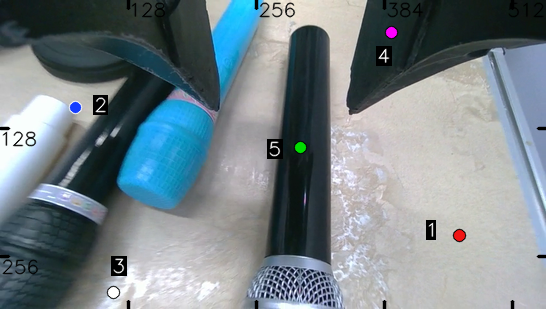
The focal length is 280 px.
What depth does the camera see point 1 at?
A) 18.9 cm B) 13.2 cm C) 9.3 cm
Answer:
A
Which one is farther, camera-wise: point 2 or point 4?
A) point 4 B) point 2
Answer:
B
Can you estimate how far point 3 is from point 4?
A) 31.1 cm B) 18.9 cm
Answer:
B
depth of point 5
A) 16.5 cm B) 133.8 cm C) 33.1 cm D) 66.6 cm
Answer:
A
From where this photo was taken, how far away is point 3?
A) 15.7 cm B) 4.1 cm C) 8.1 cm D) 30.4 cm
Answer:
A
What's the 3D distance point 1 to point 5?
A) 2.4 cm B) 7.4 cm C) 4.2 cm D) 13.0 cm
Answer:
D
